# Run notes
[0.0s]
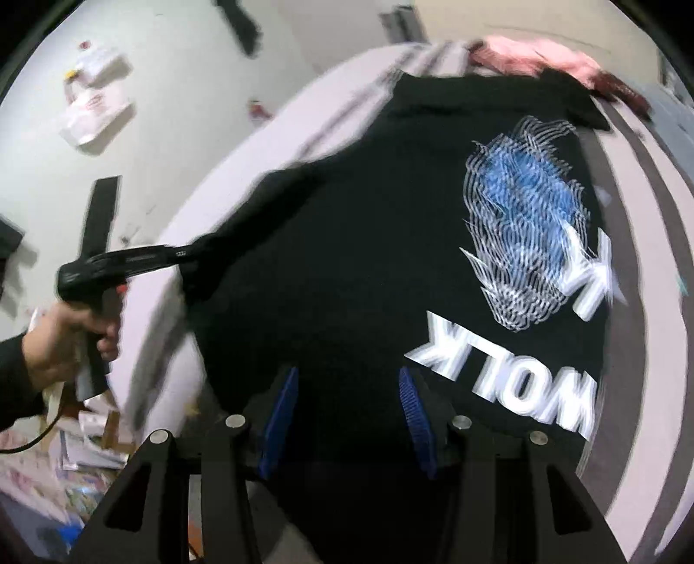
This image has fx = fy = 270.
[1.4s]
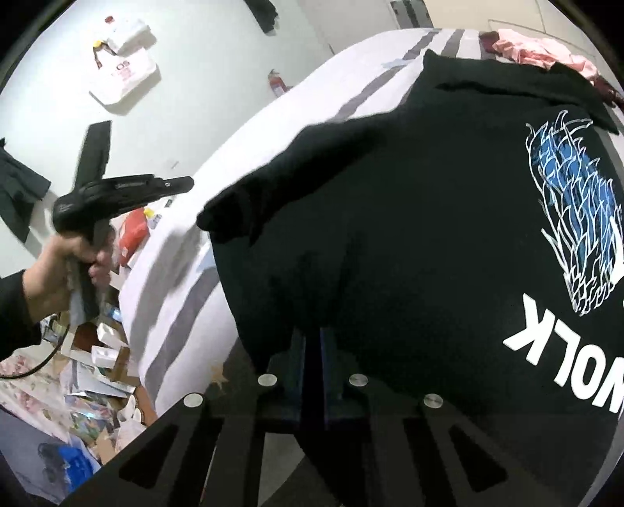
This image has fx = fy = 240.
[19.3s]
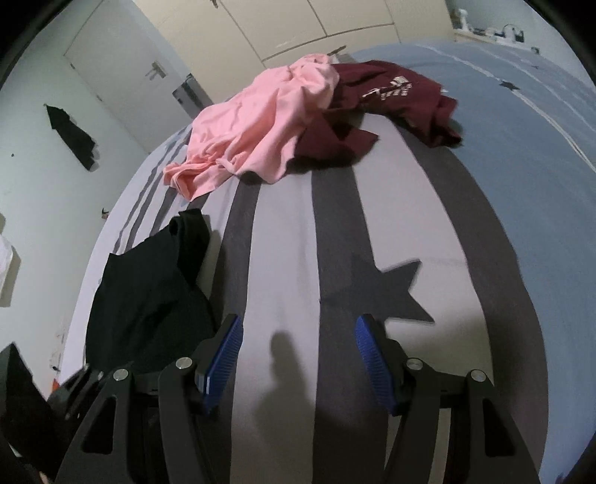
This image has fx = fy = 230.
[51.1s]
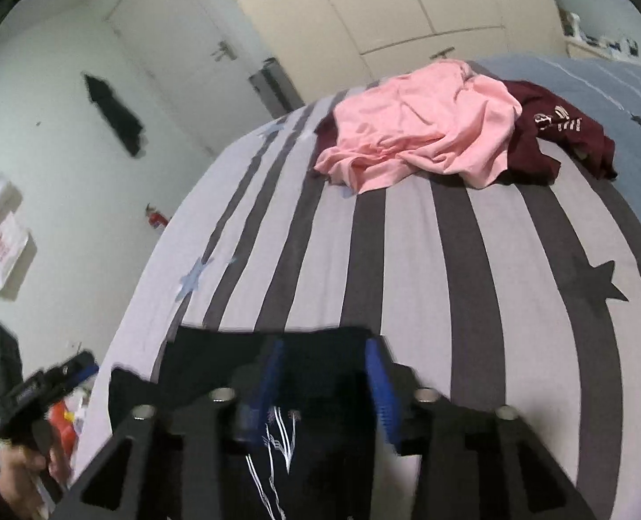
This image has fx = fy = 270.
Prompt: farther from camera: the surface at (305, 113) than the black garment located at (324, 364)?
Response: Yes

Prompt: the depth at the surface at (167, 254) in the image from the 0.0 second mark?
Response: About 22.1 centimetres

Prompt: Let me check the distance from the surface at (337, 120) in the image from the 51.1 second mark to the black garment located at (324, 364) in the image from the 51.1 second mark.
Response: About 41.1 centimetres

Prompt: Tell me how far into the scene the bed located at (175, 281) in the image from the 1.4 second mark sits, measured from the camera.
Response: About 26.3 centimetres

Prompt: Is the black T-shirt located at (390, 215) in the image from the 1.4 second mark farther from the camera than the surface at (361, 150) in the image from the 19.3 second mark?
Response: No

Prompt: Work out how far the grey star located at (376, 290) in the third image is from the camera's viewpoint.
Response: About 13.6 centimetres

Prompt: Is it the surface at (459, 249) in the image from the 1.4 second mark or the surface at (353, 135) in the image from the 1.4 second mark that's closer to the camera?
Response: The surface at (459, 249) in the image from the 1.4 second mark

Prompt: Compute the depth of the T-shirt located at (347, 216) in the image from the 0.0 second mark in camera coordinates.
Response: About 21.2 centimetres

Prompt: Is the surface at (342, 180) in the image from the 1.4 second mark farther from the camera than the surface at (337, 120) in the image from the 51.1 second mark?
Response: No

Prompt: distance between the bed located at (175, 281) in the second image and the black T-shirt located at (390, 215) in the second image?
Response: About 25.4 centimetres

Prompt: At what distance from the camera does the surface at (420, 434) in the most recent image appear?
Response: About 6.0 centimetres

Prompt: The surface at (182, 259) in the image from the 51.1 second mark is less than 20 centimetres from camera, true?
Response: No

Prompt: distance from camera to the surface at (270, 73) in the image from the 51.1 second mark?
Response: About 130.4 centimetres

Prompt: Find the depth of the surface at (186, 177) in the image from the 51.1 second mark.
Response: About 211.8 centimetres

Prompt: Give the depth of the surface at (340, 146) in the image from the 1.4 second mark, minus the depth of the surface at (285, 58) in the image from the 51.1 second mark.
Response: -92.1 centimetres

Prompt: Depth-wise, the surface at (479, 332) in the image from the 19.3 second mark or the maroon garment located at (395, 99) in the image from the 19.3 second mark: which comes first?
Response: The surface at (479, 332) in the image from the 19.3 second mark

